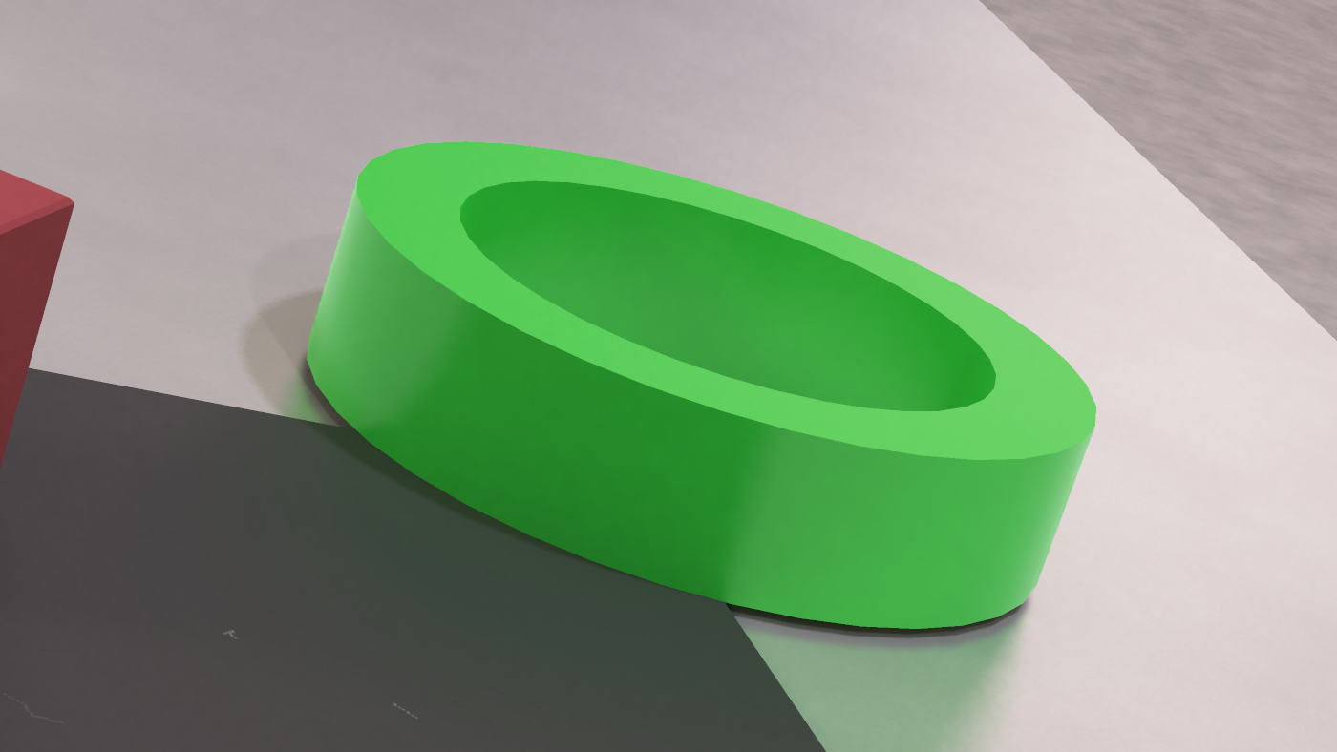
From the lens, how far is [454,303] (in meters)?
0.507

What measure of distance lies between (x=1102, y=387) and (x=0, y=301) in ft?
0.844

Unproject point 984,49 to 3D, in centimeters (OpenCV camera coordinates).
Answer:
(6.8, -7.1, 87.5)

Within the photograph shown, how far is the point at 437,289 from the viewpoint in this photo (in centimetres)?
50.9

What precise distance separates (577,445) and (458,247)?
1.54 inches

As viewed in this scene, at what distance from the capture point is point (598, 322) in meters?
0.584

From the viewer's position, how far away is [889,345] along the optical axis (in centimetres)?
57.6

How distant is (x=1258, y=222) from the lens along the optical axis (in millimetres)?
3642

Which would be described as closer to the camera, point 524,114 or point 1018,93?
point 524,114

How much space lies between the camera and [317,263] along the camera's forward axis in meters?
0.586

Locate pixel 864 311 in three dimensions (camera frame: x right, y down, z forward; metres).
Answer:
(0.028, -0.009, 0.578)

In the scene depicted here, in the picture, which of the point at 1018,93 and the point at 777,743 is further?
the point at 1018,93

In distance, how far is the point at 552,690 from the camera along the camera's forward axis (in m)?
0.460

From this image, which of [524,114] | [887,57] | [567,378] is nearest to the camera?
[567,378]

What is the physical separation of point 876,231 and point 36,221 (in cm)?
28.1

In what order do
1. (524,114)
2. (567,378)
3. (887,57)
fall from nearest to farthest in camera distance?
(567,378), (524,114), (887,57)

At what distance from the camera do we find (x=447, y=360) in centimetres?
50.8

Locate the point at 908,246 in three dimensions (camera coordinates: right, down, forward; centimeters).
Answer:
(4.2, -2.2, 69.9)

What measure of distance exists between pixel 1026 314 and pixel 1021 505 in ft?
0.536

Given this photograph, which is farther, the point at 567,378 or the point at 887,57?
the point at 887,57

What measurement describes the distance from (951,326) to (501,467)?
8.8cm

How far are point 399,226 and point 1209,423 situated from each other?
179 mm

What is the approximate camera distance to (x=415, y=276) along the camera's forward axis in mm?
512
